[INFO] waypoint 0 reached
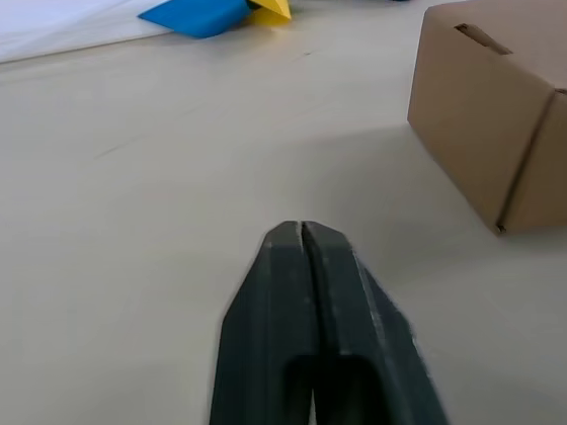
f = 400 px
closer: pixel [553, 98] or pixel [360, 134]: Pixel [553, 98].
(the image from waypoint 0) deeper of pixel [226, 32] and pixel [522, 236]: Pixel [226, 32].
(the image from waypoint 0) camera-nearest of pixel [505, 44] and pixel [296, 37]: Pixel [505, 44].
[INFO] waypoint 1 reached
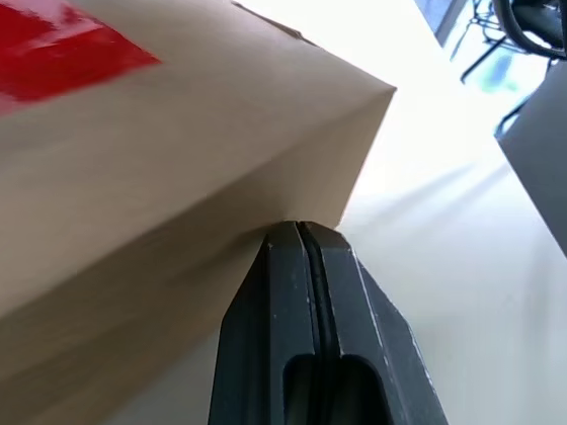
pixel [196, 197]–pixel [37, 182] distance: 0.026m.
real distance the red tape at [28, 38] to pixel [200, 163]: 0.061m.
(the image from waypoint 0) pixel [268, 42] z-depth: 0.304m.
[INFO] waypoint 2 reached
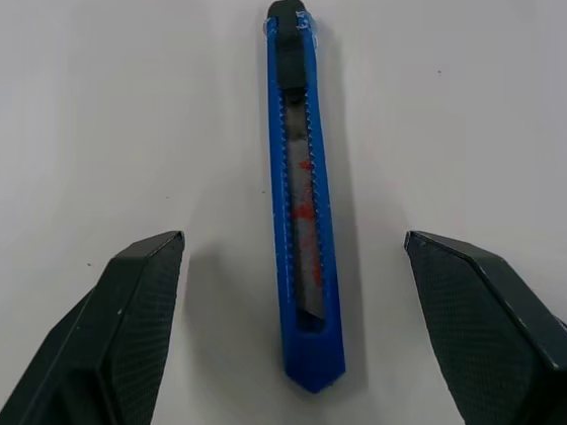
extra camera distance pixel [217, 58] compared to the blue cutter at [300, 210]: 0.020m.
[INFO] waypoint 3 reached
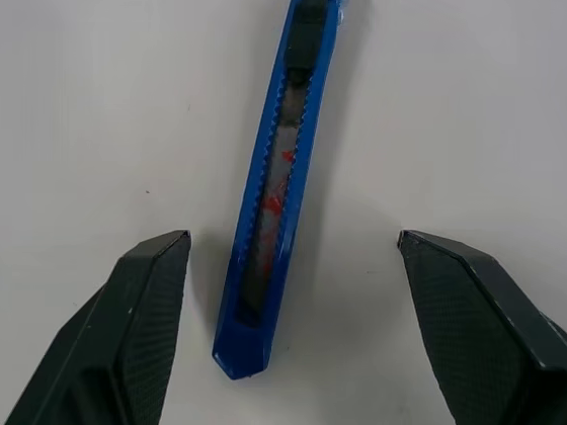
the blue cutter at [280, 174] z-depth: 0.103m.
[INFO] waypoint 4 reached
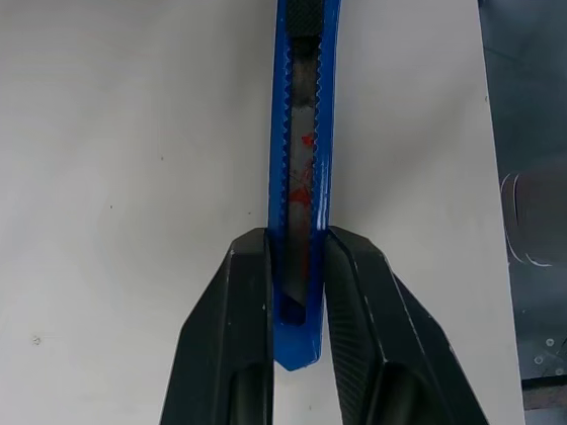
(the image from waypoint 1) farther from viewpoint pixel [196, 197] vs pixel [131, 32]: Pixel [131, 32].
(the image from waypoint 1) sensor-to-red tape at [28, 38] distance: 0.094m.
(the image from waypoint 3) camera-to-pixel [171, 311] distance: 0.084m.
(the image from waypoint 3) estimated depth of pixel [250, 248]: 0.100m.
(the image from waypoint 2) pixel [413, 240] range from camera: 0.102m.
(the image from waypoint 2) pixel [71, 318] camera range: 0.065m.
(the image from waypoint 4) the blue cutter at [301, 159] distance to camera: 0.098m.
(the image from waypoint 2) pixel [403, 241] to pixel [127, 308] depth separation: 0.042m.
